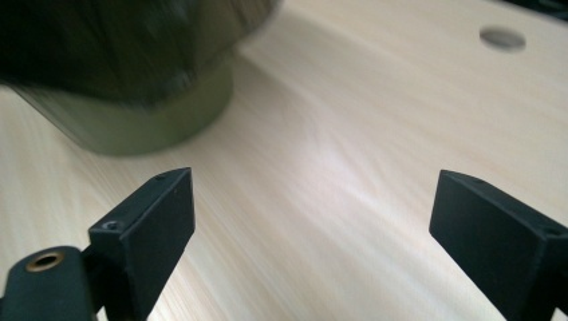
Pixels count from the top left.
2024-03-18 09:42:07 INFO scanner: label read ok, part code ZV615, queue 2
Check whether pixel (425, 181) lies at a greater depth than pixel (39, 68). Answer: yes
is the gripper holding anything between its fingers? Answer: no, there's nothing between the fingers.
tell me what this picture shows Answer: two dark gripper fingers are open over a pale wood-grain surface, with a blurry green container that has dark plastic over it at the upper left and a small round grey spot at the upper right.
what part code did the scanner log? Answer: the part code logged was ZV615.
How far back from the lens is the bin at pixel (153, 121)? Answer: ~22.0 cm
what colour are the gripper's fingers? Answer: they're black.
